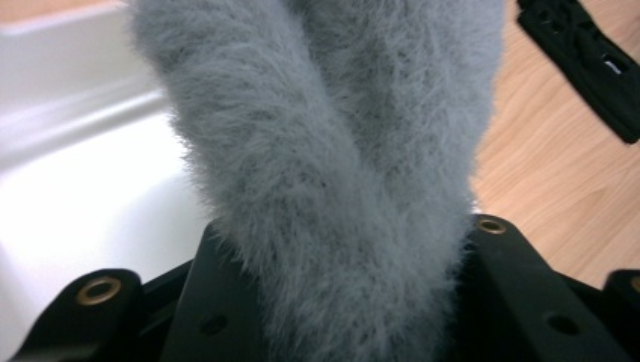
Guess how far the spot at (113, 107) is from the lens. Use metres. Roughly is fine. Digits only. 0.20
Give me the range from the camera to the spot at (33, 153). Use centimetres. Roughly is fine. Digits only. 18
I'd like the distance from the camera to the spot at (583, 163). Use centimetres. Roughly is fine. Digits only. 32
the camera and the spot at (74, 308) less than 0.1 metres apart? yes
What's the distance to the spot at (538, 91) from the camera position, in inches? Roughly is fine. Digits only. 13
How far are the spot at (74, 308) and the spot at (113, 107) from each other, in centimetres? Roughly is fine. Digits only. 18
